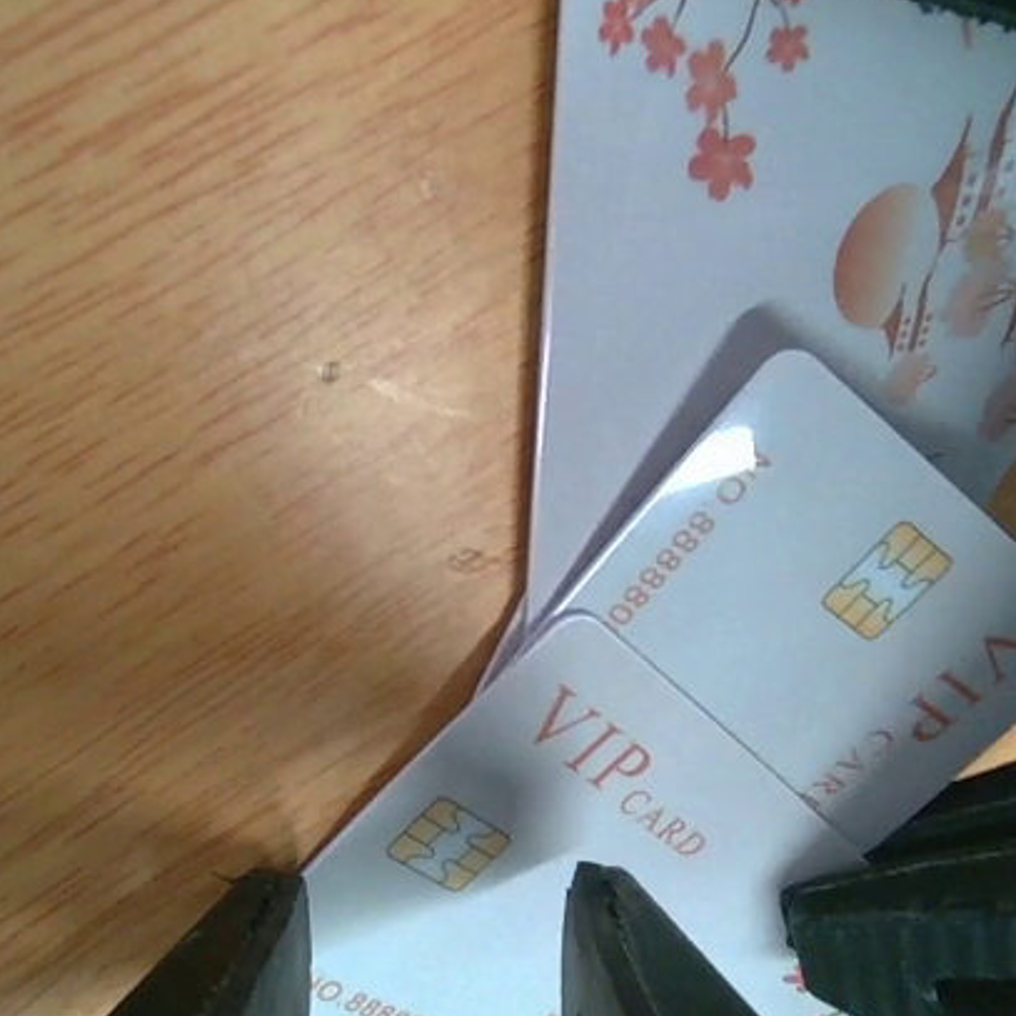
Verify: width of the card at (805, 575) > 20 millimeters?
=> Yes
